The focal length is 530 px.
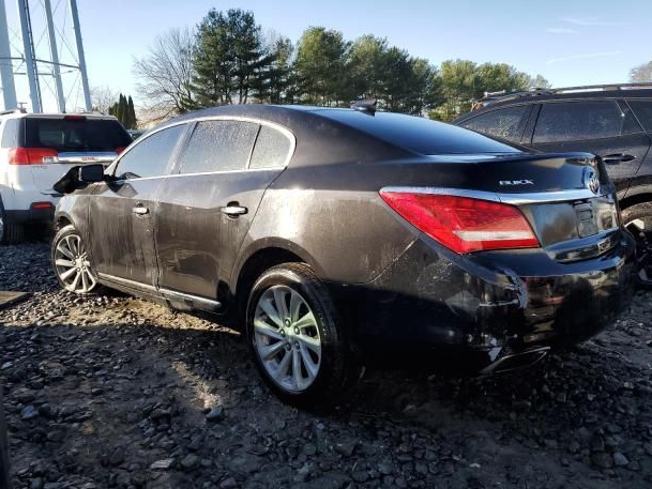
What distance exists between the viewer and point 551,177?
236cm

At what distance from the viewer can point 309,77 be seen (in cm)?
4616

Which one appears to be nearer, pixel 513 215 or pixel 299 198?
pixel 513 215

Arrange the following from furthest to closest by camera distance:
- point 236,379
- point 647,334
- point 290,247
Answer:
point 647,334 > point 236,379 > point 290,247

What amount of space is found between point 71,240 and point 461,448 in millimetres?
3769

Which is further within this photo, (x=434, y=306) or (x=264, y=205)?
(x=264, y=205)

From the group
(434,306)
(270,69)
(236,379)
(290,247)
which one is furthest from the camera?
(270,69)

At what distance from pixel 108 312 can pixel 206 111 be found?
1.92 metres

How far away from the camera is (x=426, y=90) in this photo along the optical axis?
193 feet

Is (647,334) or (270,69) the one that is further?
(270,69)

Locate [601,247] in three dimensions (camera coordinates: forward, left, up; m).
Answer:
(2.48, -1.28, -0.01)

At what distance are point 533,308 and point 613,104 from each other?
11.9 ft

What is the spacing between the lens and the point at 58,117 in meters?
7.04

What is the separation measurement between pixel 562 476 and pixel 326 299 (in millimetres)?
1239

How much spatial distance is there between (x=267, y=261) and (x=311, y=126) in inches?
29.2

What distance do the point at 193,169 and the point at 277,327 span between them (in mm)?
1220

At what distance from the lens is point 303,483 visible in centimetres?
220

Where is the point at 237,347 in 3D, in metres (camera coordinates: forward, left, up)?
(3.58, 0.60, -0.69)

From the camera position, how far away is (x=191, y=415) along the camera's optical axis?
8.91ft

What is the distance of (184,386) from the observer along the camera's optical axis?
3030 millimetres

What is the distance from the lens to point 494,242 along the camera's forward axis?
2115 mm

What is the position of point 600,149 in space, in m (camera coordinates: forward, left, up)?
(4.78, -2.45, 0.85)

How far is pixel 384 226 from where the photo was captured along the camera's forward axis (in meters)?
2.25
